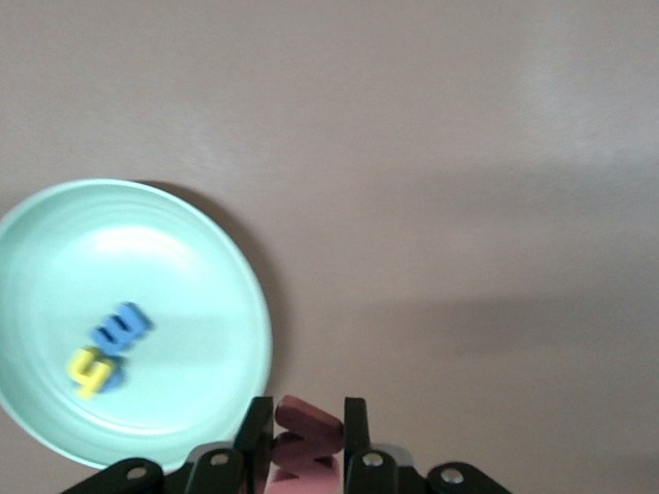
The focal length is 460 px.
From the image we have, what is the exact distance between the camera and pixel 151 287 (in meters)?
0.313

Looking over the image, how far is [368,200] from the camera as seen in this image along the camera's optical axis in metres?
0.298

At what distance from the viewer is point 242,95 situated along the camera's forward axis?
0.967 ft

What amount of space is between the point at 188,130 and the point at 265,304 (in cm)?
12.5

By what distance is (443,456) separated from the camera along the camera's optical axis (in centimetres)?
31.9

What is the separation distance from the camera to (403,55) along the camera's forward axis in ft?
0.932

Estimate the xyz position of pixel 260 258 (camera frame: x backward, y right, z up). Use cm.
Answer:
(-30.8, -4.6, -0.8)

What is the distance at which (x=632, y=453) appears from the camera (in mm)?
309

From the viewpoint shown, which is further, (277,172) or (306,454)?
(277,172)

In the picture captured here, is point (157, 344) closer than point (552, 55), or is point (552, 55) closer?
point (552, 55)

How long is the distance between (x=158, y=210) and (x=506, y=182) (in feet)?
0.727

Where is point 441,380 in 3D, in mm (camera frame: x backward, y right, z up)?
(-311, 77, -92)

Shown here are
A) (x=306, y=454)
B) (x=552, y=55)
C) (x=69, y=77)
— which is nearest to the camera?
(x=306, y=454)

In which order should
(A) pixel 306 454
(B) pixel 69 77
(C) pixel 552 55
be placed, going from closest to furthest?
1. (A) pixel 306 454
2. (C) pixel 552 55
3. (B) pixel 69 77

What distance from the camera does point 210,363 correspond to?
1.032 ft

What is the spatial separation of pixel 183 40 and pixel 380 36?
0.123 metres

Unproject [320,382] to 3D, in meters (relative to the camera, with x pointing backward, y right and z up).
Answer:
(-0.318, -0.007, -0.095)

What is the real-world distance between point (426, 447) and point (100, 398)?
9.27 inches

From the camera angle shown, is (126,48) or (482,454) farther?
(482,454)

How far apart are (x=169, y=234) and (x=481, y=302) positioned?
0.690ft

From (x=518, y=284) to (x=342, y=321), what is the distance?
0.118 m

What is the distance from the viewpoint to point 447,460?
0.319m

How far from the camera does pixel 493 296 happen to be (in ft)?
0.986
